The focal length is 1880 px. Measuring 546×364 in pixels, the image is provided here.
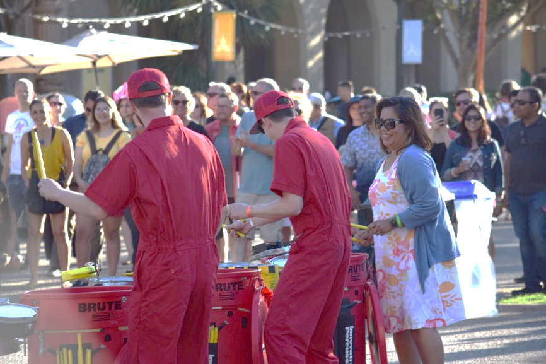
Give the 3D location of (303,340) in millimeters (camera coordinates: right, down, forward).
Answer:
(153, 793, 9414)

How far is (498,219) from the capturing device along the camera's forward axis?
31.4 meters

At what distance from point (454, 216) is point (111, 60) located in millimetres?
11055

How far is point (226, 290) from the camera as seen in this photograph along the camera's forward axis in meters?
9.85

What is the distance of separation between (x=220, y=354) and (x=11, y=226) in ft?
32.5

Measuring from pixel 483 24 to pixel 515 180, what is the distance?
80.4 feet

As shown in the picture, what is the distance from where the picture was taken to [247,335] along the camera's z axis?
994 centimetres

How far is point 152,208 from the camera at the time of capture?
8391 mm

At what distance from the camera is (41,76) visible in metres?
33.8

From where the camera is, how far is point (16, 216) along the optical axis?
2114 centimetres

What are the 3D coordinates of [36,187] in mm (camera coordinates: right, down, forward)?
(-2383, 51, 18906)

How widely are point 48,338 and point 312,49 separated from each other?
4602 cm

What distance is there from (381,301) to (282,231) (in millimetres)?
8502

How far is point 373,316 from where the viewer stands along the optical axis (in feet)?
34.5

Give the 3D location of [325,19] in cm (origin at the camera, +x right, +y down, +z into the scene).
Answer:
(153, -479, 5528)

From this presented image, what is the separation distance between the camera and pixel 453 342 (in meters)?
14.5

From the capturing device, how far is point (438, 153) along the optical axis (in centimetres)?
1858

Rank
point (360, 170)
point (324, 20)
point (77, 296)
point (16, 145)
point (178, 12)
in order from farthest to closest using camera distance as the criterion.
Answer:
point (324, 20) → point (178, 12) → point (16, 145) → point (360, 170) → point (77, 296)

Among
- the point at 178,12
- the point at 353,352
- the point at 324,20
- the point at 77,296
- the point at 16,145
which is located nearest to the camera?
the point at 77,296

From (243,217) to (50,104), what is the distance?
12.6 meters

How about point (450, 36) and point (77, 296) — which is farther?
point (450, 36)

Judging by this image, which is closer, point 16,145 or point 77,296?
point 77,296

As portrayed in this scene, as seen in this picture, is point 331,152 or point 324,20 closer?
point 331,152
